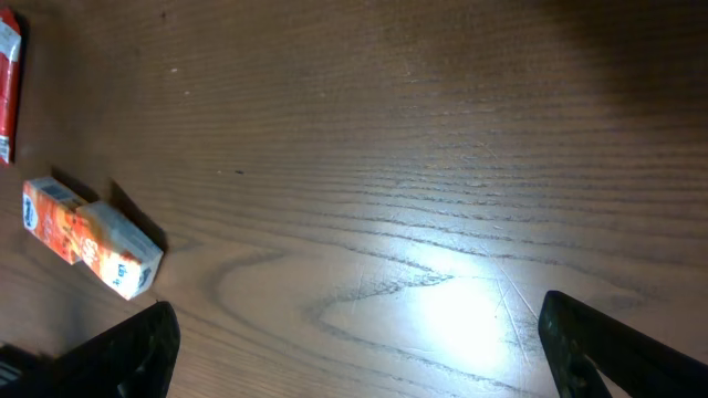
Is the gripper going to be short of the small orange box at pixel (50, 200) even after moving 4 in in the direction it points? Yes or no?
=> yes
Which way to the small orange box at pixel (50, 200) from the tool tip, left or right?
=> Left, no doubt.
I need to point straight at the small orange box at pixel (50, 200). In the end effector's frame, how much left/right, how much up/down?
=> Go 10.5 in to the left and 2.4 in down.
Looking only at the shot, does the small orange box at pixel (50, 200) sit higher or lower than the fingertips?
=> The small orange box at pixel (50, 200) is higher in the shot.
